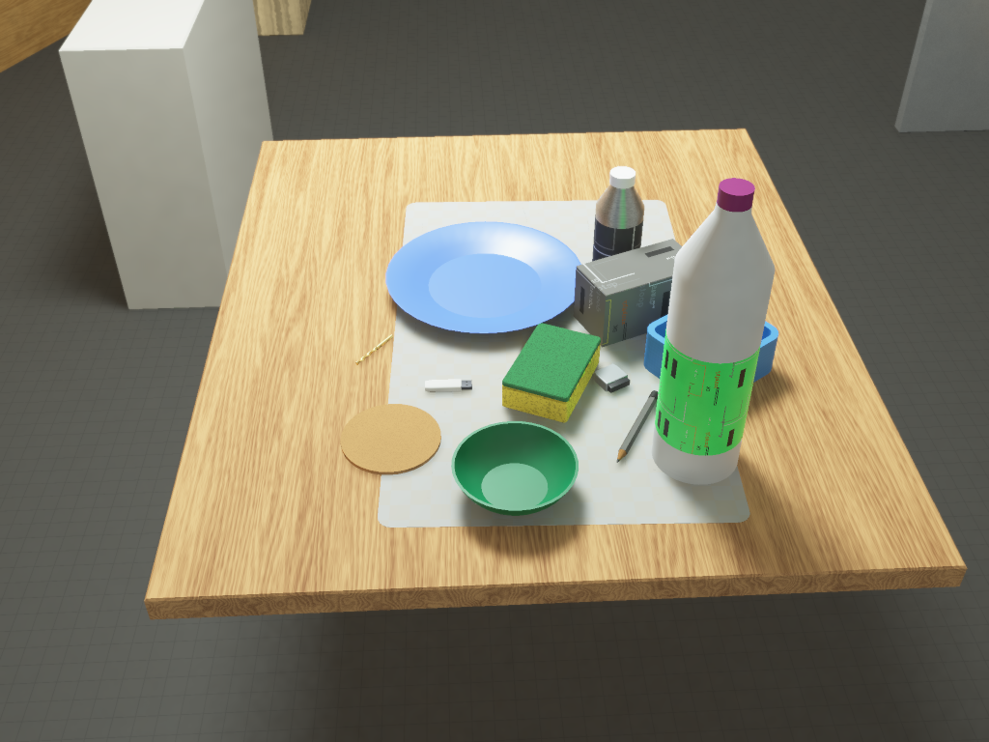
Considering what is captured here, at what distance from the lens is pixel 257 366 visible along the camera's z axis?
1.21m

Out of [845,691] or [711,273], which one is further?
[845,691]

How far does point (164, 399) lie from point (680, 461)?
1549 mm

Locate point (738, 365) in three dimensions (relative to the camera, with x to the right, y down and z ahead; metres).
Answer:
(0.222, -0.005, 0.969)

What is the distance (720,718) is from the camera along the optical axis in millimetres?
1703

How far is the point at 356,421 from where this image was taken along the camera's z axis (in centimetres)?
113.0

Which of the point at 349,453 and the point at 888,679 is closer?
the point at 349,453

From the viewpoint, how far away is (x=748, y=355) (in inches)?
38.09

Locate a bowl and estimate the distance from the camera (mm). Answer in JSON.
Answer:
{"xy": [515, 468], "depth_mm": 1075}

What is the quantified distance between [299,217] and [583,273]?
1.475 ft

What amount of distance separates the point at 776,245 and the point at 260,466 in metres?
0.73

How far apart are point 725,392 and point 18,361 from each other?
6.317 ft

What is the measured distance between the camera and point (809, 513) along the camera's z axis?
3.384 feet

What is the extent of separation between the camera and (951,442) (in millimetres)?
2199

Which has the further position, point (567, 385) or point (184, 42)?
point (184, 42)

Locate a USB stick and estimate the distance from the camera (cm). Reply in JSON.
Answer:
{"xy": [447, 385], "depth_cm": 117.0}

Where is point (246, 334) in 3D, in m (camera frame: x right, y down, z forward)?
(-0.292, -0.043, 1.256)

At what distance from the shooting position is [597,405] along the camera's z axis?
1.16 metres

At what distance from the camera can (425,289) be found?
1316mm
